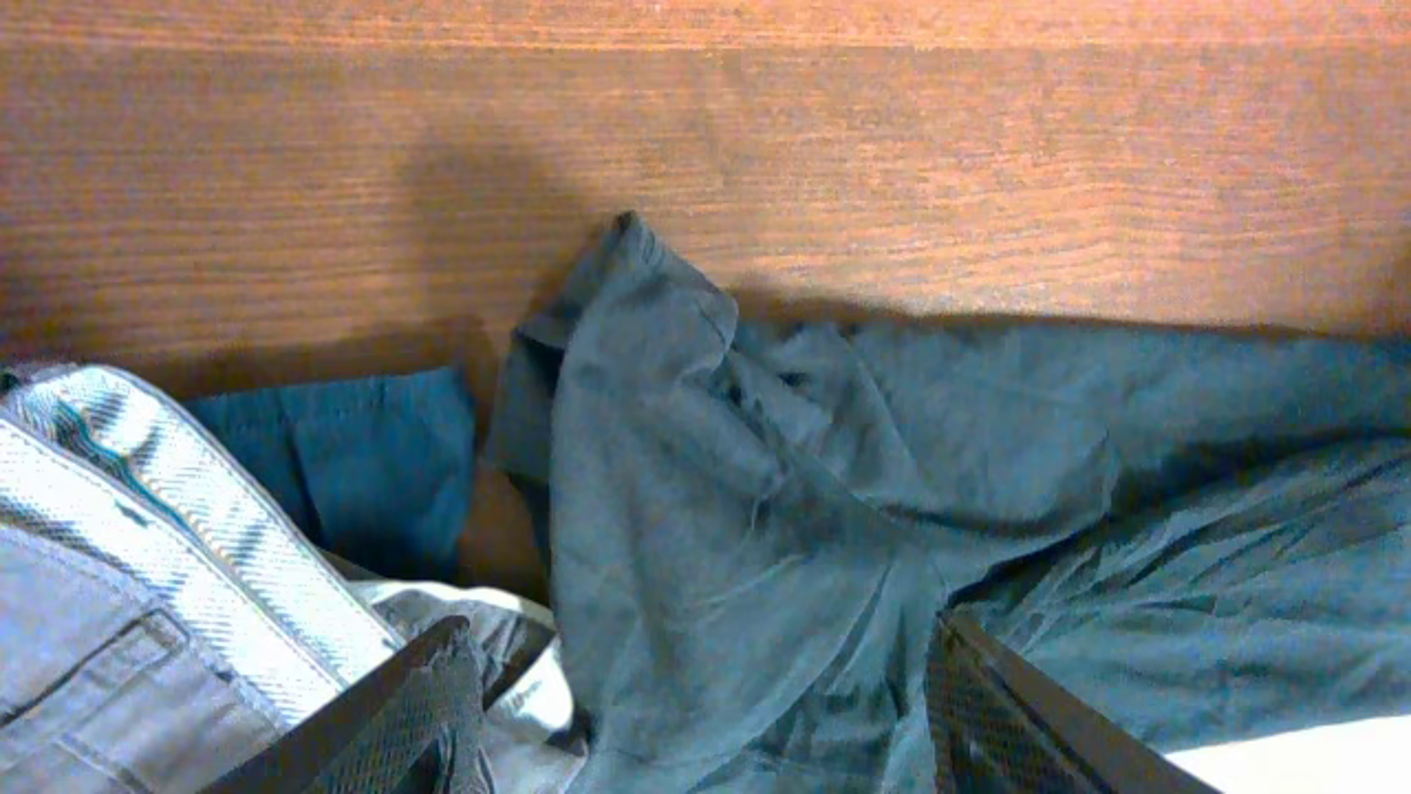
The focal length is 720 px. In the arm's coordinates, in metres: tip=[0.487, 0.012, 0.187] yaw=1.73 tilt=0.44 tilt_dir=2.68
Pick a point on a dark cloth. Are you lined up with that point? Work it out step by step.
Dark cloth: pixel (356, 448)
Spot straight below the gripper: (582, 444)
Offset right in the picture ≈ -0.076 m
Offset up in the picture ≈ -0.001 m
Picture right, in the arm's axes = (cos(yaw), sin(yaw)) = (cos(1.73), sin(1.73)) = (-0.159, 0.987)
Picture up, in the arm's axes = (-sin(yaw), cos(yaw)) = (-0.987, -0.159)
Move = offset right × picture right + offset up × picture up = -0.076 × (-0.159, 0.987) + (-0.001) × (-0.987, -0.159) = (0.013, -0.075) m
Target = tip + move = (0.487, 0.012) + (0.013, -0.075) = (0.500, -0.063) m
Distance to move = √(0.013² + (-0.075)²) = 0.076 m
Lined up (within 0.02 m)? 0.076 ≥ 0.02, so no
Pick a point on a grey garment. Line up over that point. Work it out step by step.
Grey garment: pixel (135, 715)
Spot straight below the gripper: (582, 444)
Offset right in the picture ≈ -0.119 m
Offset up in the picture ≈ -0.059 m
Picture right, in the arm's axes = (cos(yaw), sin(yaw)) = (cos(1.73), sin(1.73)) = (-0.159, 0.987)
Picture up, in the arm's axes = (-sin(yaw), cos(yaw)) = (-0.987, -0.159)
Move = offset right × picture right + offset up × picture up = -0.119 × (-0.159, 0.987) + (-0.059) × (-0.987, -0.159) = (0.077, -0.108) m
Target = tip + move = (0.487, 0.012) + (0.077, -0.108) = (0.564, -0.096) m
Distance to move = √(0.077² + (-0.108)²) = 0.133 m
Lined up before moving (within 0.02 m)? 0.133 ≥ 0.02, so no
